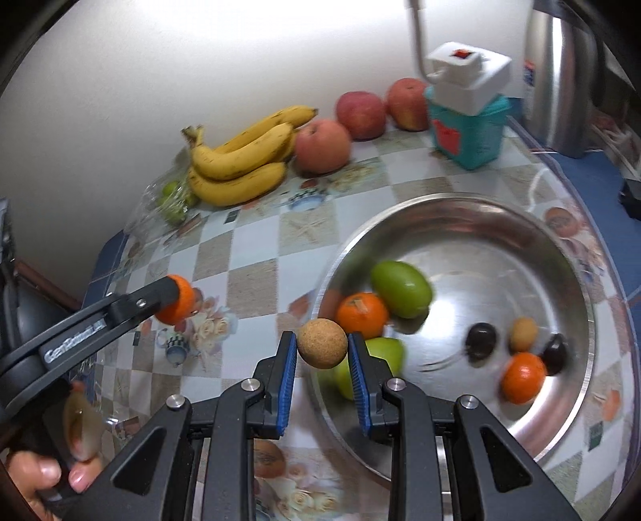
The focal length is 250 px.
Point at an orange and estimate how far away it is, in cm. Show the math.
Location: (361, 311)
Edges: (339, 306), (386, 322)
Size in pixels = √((386 - 339)² + (322 - 306)²) = 50 px
Real size ≈ 3.7 cm
Distance = focal length × real size / size in pixels = 250 × 3.7 / 50 = 18.5 cm
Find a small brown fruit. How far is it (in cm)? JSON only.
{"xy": [321, 339], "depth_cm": 11.6}
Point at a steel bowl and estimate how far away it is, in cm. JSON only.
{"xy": [492, 263], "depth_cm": 17.5}
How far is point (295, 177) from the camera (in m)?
0.322
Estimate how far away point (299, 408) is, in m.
0.182
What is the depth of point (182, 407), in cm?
6.2
